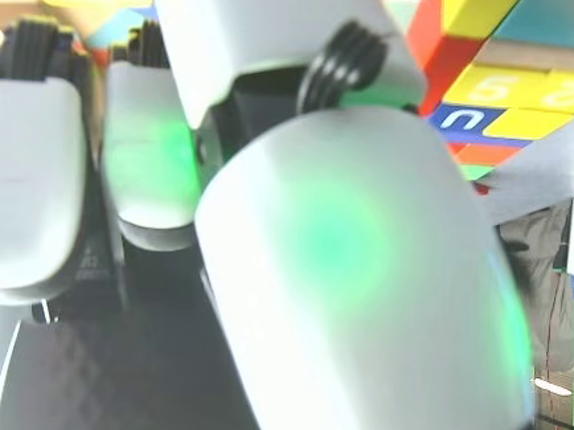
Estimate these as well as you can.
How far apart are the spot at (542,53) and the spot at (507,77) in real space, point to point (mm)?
19 millimetres

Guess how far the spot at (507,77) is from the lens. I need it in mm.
166 millimetres

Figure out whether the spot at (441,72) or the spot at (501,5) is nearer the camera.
the spot at (501,5)

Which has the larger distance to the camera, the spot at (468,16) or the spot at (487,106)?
the spot at (487,106)

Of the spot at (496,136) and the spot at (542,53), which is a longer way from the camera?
the spot at (496,136)

